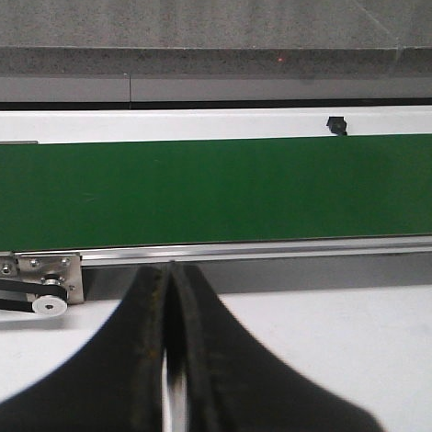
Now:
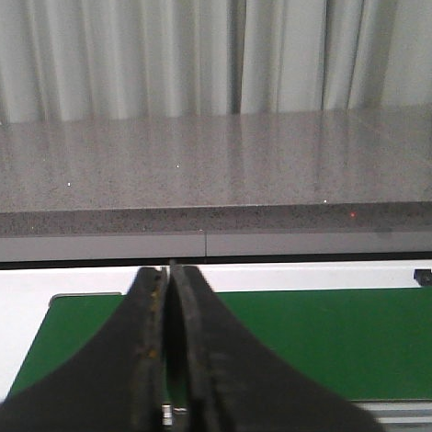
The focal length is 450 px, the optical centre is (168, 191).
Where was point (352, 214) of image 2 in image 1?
[279, 60]
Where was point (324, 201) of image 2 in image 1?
[253, 46]
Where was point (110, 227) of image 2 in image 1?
[25, 67]
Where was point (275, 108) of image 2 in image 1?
out of view
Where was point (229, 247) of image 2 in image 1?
[154, 93]
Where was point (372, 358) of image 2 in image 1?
[279, 202]
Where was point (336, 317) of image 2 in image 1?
[252, 165]
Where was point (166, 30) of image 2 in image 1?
out of view
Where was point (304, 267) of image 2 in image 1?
[228, 114]
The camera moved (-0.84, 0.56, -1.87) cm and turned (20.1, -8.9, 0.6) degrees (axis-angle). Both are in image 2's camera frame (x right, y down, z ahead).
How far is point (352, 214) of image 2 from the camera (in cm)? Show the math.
Same point in image 1: (279, 60)
Lens distortion: small
With the camera's turn undone = (279, 60) rotated by (-20.1, 8.9, -0.6) degrees = (351, 218)
Shift in y = 218 - 214 = 4 px, too small to triangulate
Depth by eye ≈ 63.7 cm
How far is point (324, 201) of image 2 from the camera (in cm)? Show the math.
Same point in image 1: (253, 46)
Lens distortion: small
With the camera's turn undone = (253, 46) rotated by (-20.1, 8.9, -0.6) degrees = (322, 205)
Shift in y = 205 - 201 = 4 px, too small to triangulate
Depth by eye ≈ 63.6 cm
